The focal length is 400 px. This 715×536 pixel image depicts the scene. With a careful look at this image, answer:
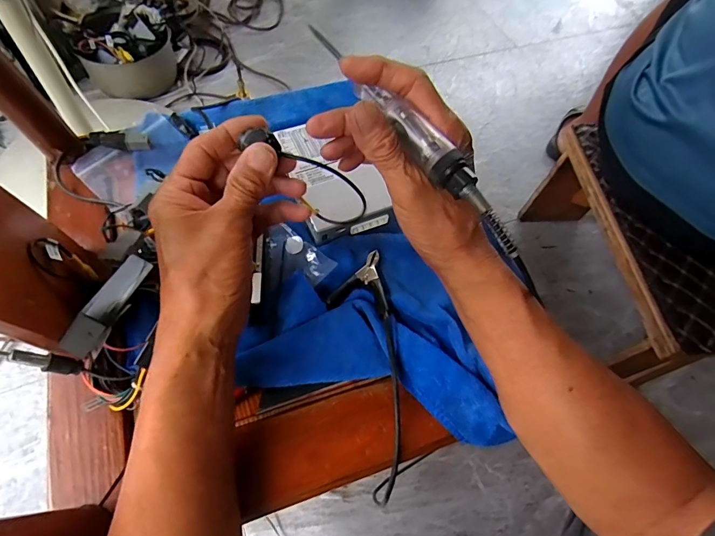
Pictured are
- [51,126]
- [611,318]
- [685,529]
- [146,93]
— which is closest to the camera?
[685,529]

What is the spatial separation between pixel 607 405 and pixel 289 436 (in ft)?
0.750

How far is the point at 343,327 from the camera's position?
35.0 cm

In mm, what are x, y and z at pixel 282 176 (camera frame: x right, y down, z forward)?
(-55, -68, 296)

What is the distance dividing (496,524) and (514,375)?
52.6cm

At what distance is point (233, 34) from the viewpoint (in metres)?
1.165

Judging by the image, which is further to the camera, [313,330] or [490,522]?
[490,522]

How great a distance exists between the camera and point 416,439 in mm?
318

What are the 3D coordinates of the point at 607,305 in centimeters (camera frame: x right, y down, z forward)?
(55.4, 8.3, 89.2)

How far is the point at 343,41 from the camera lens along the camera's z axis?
1.193 meters

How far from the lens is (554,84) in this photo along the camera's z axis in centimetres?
121.5

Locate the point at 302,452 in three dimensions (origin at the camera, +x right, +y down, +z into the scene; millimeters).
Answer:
(-42, 140, 306)

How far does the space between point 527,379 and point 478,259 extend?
0.095 m

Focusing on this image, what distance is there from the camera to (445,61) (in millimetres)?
1207

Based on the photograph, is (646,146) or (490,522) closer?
(646,146)

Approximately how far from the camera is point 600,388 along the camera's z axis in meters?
0.278

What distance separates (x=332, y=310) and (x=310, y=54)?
103.7cm

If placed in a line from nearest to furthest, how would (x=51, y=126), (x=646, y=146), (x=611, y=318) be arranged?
(x=51, y=126)
(x=646, y=146)
(x=611, y=318)

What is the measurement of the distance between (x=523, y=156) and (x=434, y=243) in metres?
0.891

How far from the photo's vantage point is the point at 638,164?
1.935 ft

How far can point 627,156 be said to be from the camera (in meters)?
0.604

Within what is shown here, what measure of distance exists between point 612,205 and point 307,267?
1.824 ft

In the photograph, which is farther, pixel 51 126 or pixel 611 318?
pixel 611 318
